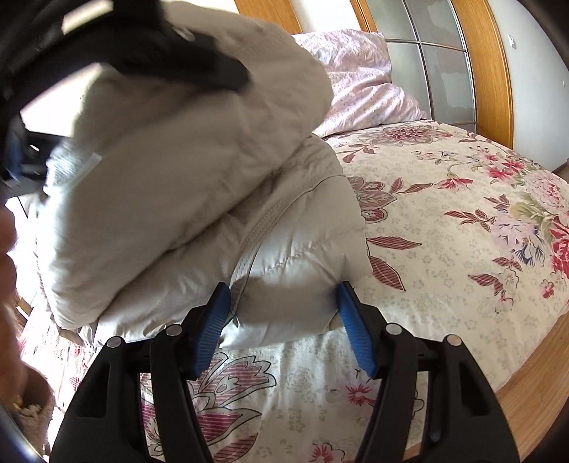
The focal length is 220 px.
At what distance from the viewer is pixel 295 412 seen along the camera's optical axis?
7.3cm

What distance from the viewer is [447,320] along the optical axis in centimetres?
8.6

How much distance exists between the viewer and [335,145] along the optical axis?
1.309 feet

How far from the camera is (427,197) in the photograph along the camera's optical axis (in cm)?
17.9

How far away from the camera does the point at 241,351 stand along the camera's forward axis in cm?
11.1

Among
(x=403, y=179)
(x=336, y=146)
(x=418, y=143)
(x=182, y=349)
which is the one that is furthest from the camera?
(x=336, y=146)

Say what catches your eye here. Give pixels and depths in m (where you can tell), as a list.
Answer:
- floral bedspread [445,228]: 0.139 m
- jacket [199,199]

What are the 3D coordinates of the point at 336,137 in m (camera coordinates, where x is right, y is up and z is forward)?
(0.114, 0.205, 0.437)

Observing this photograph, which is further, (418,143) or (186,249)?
(418,143)

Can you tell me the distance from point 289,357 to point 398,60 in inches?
49.04

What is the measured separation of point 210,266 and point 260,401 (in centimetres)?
7.2

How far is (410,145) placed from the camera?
0.306m

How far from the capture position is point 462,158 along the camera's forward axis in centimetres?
22.4

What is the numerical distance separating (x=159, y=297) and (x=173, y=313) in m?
0.011

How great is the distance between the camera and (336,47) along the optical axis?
15.92 inches

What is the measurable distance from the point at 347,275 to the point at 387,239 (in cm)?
6.4

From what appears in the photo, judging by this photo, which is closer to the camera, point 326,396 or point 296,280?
point 326,396

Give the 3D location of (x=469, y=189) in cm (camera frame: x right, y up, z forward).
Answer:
(19.5, 4.5, 16.7)
